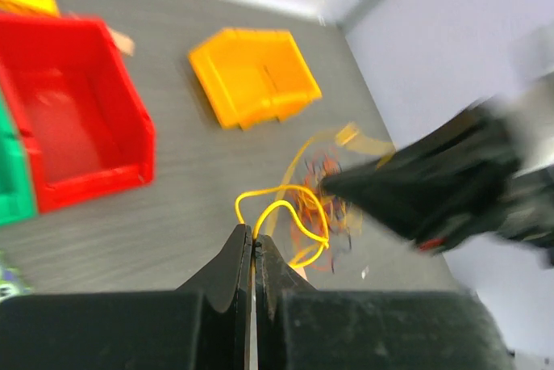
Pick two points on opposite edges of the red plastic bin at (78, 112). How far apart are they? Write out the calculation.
Real size ~ 11.9 cm
Opposite edges: (11, 113), (126, 72)
Size in the image = sqrt((126 - 11)**2 + (113 - 72)**2) = 122 px
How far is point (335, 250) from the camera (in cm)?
57.7
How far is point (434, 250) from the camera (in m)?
0.259
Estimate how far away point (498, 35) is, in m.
0.676
